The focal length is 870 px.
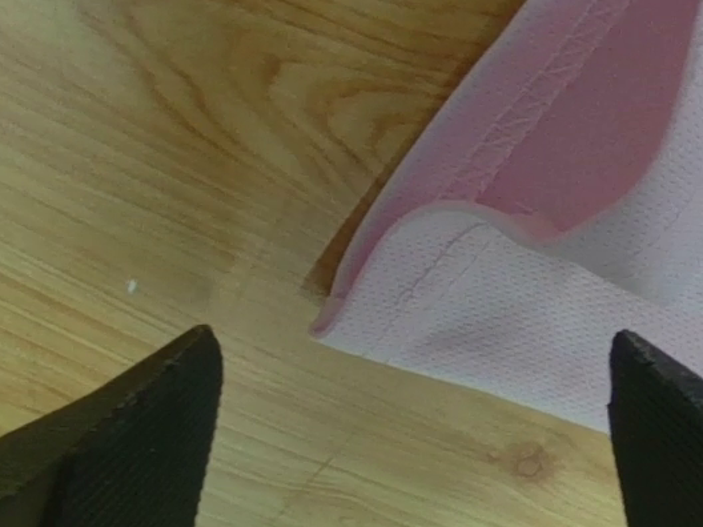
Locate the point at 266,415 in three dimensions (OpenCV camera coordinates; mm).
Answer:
(-17, 31, 181)

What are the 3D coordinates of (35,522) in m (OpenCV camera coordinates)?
(-0.028, 0.023, 0.080)

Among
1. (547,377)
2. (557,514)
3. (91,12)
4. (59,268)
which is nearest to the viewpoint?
(91,12)

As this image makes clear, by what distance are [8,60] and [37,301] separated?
0.152ft

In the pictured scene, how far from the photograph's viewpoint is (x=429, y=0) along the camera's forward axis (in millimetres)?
132

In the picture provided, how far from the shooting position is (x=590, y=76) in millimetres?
140

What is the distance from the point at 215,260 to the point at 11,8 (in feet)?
0.174

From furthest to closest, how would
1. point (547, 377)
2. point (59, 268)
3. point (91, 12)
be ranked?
point (547, 377) > point (59, 268) > point (91, 12)

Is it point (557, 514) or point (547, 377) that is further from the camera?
point (557, 514)

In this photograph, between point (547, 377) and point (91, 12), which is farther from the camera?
point (547, 377)

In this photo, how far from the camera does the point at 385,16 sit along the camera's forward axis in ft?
0.437

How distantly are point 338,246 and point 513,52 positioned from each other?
0.154ft

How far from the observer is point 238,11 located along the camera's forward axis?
13.2cm

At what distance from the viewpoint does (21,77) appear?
0.137 metres

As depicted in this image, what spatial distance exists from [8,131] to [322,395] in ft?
0.256

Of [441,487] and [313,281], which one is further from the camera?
[441,487]

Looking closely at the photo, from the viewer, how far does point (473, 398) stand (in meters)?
0.182

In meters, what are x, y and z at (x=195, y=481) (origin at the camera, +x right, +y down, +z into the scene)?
(-0.024, 0.033, 0.134)

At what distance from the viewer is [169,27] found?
0.436ft

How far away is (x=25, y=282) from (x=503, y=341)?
3.56 inches

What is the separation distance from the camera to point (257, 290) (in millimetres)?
163

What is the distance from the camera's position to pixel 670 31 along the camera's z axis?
5.29 inches
